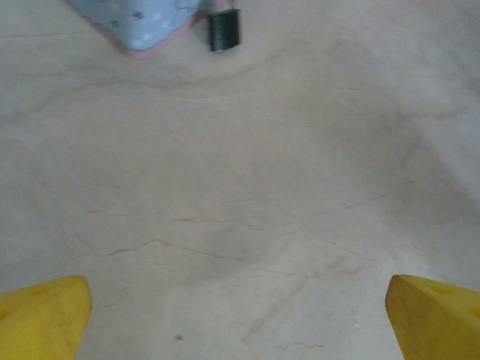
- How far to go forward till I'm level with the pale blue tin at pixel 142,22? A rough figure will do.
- 0.15m.
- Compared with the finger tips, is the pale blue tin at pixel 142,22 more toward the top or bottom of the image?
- Top.
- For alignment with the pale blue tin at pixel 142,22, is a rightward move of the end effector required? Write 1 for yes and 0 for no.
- 0
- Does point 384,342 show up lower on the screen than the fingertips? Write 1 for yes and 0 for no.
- 1.
